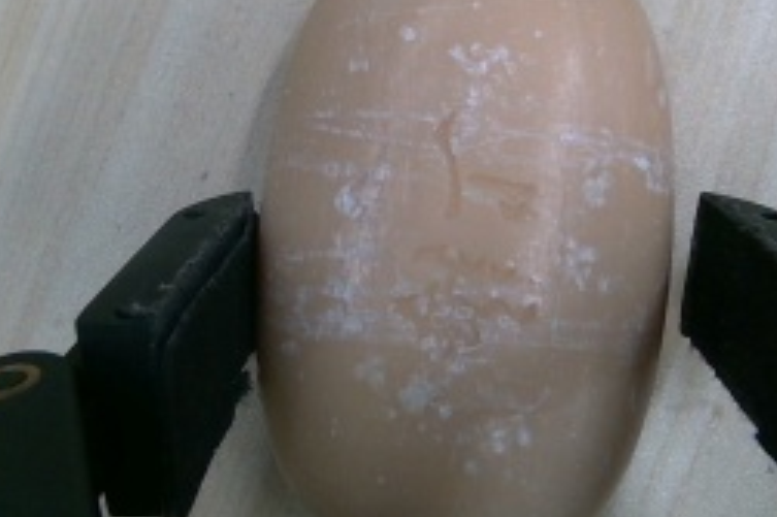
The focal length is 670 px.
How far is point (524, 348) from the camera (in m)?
0.074
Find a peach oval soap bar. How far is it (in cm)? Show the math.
Pixel: (465, 224)
Edges: (261, 235), (666, 249)
Span in pixels = sqrt((666 - 261)^2 + (249 - 235)^2) = 405 px
Real span: about 4.9 cm
Distance = focal length * real span / span in pixels = 670 * 4.9 / 405 = 8.1 cm
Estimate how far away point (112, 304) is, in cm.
6.6
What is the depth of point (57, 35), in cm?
11.5
